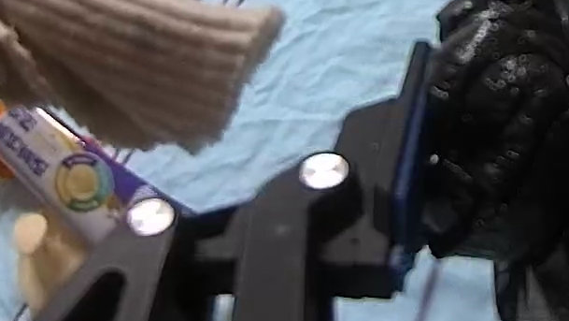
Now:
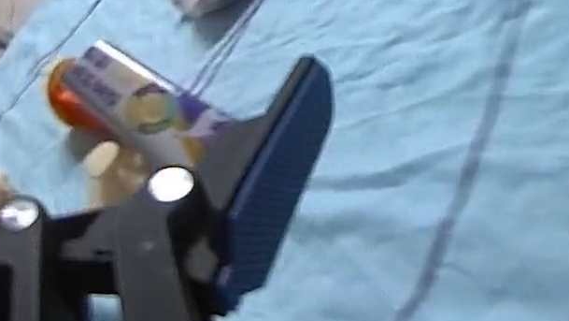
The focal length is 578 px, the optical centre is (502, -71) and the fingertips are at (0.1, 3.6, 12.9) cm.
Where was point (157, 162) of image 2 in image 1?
[89, 243]
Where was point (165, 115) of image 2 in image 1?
[96, 192]
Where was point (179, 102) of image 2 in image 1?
[110, 178]
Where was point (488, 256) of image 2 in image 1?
out of view
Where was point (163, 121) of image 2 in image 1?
[94, 198]
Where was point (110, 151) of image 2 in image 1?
[39, 224]
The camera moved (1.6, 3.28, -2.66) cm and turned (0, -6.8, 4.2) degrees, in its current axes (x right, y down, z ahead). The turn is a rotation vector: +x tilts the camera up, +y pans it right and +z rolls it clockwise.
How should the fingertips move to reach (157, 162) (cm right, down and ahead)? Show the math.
In image 1: (89, 243)
Lens distortion: too large to triangulate
Depth ≈ 19.9 cm
Right of the camera ≈ -14.7 cm
Down from the camera ≈ 9.9 cm
From the fingertips = (right, down, depth) − fingertips = (-14.7, 9.9, 19.9) − (0.1, 3.6, 12.9) = (-14.8, 6.3, 7.0) cm
Between the fingers? no
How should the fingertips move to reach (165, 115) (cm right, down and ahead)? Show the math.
In image 1: (96, 192)
Lens distortion: too large to triangulate
Depth ≈ 21.2 cm
Right of the camera ≈ -14.8 cm
Down from the camera ≈ 8.1 cm
From the fingertips = (right, down, depth) − fingertips = (-14.8, 8.1, 21.2) − (0.1, 3.6, 12.9) = (-14.9, 4.5, 8.3) cm
Between the fingers? no
